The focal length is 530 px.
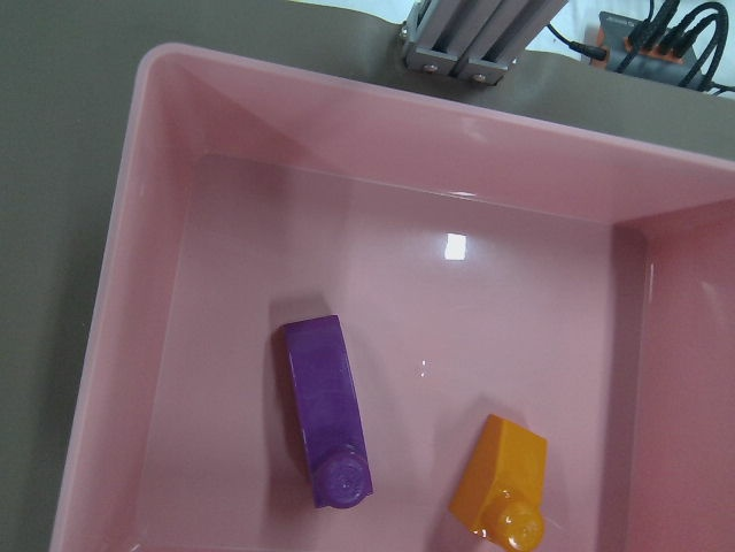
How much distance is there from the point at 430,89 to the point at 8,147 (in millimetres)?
250

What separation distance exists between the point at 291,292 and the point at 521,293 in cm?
14.8

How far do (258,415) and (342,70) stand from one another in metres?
0.216

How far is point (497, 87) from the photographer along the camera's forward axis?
13.97 inches

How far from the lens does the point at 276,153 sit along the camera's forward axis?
0.307 meters

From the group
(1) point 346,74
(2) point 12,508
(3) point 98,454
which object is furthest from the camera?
(1) point 346,74

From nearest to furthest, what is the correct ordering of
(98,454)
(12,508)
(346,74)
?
(98,454), (12,508), (346,74)

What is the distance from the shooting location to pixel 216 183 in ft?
1.033

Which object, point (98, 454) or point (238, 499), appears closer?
point (98, 454)

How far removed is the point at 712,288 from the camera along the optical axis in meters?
0.314

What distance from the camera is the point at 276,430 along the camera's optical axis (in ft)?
1.008

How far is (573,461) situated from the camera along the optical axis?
34.1 centimetres

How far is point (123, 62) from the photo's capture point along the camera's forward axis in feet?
1.022

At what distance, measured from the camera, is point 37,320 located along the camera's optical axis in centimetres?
28.9

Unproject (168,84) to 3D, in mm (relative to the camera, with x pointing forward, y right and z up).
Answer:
(235, -88, 85)

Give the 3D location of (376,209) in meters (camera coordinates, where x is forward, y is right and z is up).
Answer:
(0.332, 0.005, 0.043)

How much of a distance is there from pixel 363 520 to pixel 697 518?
0.622ft

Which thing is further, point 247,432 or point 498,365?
point 498,365

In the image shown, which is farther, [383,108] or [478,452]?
[478,452]

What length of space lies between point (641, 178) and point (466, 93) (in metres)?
0.124

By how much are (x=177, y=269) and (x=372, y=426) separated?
0.146m

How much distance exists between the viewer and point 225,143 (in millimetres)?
301

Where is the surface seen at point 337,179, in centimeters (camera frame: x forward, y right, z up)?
(32.9, -1.9, 6.1)
